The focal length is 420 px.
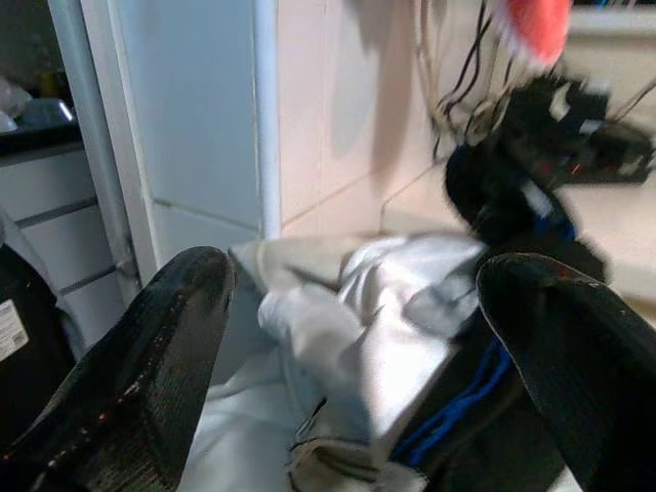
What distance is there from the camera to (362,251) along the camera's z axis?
0.254 meters

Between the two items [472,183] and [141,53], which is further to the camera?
[141,53]

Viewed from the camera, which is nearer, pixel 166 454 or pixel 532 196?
pixel 166 454

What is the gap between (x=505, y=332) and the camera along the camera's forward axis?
0.307 feet

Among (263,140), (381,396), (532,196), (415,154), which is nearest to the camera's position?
(381,396)

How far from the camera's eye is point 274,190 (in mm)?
308

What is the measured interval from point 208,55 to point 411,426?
0.258 metres

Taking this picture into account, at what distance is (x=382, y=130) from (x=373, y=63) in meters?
0.078

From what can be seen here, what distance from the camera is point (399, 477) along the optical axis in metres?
0.130

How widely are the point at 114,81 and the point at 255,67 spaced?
0.126m

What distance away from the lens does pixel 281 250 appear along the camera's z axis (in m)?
0.290

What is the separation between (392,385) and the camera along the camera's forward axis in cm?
16.8

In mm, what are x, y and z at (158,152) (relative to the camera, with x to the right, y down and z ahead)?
(-136, -71, 337)

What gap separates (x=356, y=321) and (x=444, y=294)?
45 millimetres

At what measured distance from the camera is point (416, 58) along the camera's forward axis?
463mm

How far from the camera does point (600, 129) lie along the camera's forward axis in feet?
2.003

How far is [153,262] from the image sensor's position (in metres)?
0.393

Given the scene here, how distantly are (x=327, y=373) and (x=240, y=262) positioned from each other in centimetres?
12.9

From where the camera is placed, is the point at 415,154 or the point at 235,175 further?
the point at 415,154

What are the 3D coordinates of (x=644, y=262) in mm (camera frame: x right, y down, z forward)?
(309, 23, 400)

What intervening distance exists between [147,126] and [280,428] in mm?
248

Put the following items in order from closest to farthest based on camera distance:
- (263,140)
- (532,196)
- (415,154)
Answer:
(532,196) → (263,140) → (415,154)

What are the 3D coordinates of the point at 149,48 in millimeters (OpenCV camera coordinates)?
(-128, -138, 300)
